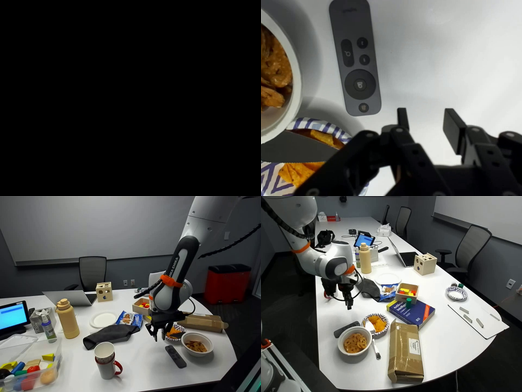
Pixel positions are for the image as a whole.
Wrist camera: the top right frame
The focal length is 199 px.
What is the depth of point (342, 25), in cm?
23.2
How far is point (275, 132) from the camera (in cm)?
21.0
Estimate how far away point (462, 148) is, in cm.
13.6
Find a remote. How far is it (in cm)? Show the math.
Position in the image: (355, 59)
Opposite edges: (337, 59), (375, 54)
Apparent size = √((375 − 337)² + (59 − 54)²) = 38 px
Actual size ≈ 4.7 cm
Distance from the camera = focal length × actual size / apparent size = 199 × 4.7 / 38 = 24.6 cm
